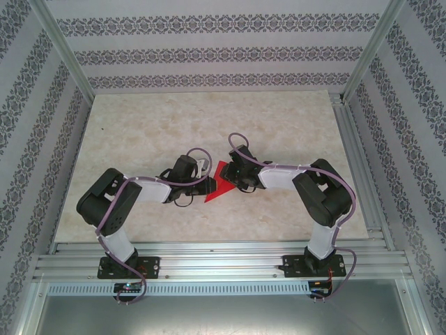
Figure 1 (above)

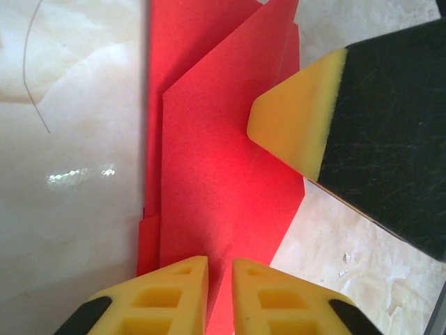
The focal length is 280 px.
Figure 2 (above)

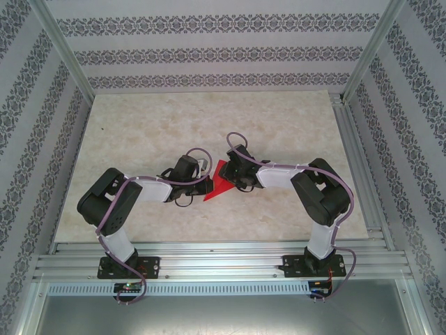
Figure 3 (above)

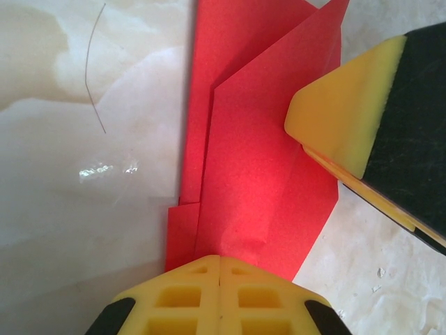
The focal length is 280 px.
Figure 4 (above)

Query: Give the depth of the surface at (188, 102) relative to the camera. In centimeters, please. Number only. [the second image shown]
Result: 10.0
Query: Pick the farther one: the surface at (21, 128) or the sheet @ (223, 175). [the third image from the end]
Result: sheet @ (223, 175)
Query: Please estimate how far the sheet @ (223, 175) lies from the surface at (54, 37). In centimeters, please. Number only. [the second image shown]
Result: 7.1
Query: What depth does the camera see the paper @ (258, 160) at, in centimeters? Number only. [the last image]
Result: 10.8
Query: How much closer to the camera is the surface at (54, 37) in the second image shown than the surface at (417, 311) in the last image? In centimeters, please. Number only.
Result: 12.7
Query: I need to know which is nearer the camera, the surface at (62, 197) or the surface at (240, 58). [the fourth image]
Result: surface at (62, 197)
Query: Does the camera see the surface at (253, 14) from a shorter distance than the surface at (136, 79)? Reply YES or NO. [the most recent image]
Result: NO.
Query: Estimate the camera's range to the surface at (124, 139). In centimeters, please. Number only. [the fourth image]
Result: 8.2
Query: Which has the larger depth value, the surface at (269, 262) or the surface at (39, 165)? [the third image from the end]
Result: surface at (269, 262)
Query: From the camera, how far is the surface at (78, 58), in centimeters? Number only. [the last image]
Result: 7.5
